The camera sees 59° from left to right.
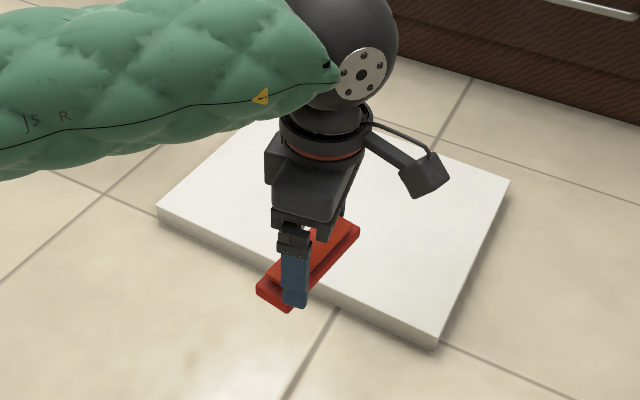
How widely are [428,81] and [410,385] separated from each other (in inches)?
27.90

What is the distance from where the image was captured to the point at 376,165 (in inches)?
37.12

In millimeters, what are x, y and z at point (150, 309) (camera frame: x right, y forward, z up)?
(-225, 756, -145)

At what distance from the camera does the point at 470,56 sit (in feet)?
3.92

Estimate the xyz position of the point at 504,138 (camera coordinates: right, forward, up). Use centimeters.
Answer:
(34.8, 107.6, 11.6)

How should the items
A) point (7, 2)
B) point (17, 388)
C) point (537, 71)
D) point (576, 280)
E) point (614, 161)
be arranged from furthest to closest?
point (7, 2) → point (537, 71) → point (614, 161) → point (576, 280) → point (17, 388)

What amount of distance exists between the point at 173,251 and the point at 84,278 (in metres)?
0.12

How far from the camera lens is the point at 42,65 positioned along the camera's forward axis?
0.909 ft

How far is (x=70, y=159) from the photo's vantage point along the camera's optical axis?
306 mm

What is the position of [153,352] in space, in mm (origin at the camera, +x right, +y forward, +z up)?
(-208, 710, -190)

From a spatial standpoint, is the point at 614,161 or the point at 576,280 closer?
the point at 576,280

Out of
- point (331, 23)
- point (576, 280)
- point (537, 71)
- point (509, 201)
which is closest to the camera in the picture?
point (331, 23)

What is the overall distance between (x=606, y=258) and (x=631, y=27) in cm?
43.6

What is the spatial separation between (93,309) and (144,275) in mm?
80

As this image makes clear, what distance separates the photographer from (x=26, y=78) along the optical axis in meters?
0.27

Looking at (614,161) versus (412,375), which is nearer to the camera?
(412,375)

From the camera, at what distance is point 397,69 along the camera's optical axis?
4.053 ft

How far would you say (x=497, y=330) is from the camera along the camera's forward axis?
0.76 meters

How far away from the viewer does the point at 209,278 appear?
799 mm

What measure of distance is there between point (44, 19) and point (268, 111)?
129 millimetres

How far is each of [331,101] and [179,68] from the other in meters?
0.10

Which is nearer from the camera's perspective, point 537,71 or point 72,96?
point 72,96

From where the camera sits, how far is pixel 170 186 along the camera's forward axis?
0.93 m
